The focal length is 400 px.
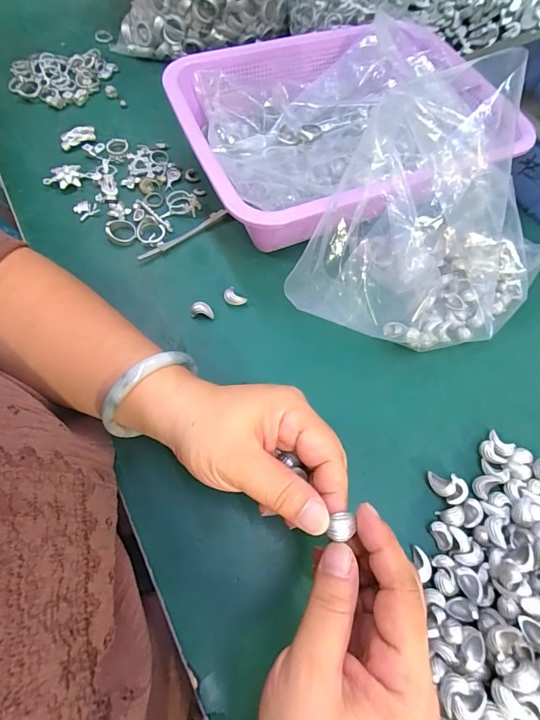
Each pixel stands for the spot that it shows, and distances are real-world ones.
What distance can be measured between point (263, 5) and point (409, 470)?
1.716 ft

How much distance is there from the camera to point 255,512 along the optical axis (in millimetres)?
289

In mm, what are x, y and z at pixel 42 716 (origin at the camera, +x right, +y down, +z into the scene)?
(-83, 129, 160)

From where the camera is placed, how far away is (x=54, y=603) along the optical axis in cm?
18.0

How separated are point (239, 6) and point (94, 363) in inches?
17.24

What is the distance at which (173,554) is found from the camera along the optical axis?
27.5 centimetres

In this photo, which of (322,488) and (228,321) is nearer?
(322,488)

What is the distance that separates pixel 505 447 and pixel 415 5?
660 mm

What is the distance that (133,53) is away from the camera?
0.464 m

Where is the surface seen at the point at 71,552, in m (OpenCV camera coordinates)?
(-0.093, 0.089, 0.198)

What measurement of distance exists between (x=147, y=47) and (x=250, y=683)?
0.626 metres

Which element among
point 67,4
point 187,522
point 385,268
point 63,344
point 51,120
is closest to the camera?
point 63,344

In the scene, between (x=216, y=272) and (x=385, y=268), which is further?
(x=216, y=272)

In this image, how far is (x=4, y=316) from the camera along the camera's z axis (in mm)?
258

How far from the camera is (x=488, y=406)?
326 millimetres

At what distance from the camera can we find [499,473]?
0.296 meters

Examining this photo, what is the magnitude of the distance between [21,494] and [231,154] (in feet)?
1.017

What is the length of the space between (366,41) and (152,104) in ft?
0.806

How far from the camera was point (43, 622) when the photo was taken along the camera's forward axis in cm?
17.1

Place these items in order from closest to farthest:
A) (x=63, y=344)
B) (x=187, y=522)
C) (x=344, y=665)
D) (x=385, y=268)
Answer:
(x=344, y=665)
(x=63, y=344)
(x=187, y=522)
(x=385, y=268)

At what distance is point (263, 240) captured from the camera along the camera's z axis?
337mm

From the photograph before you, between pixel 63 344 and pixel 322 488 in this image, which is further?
pixel 63 344

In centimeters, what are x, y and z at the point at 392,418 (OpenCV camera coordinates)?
(9.6, 4.4, 31.6)
